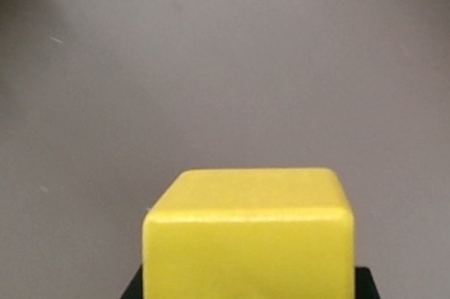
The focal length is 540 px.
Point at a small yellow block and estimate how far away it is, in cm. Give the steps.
Position in the image: (246, 246)
Edges: (144, 289), (352, 289)
Apparent size = 352 - 144 = 208 px
Physical size ≈ 5.2 cm
Depth = focal length · physical size / apparent size = 540 · 5.2 / 208 = 13.5 cm
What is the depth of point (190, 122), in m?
0.533
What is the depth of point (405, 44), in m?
0.552
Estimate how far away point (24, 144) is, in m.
0.518
